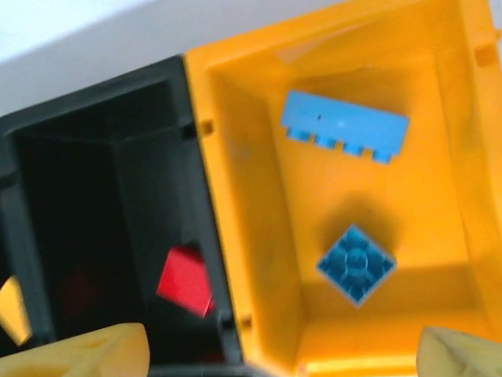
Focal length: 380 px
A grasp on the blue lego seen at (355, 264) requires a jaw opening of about 3.2 centimetres.
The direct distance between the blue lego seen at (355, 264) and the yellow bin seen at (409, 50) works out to 11.4 centimetres.
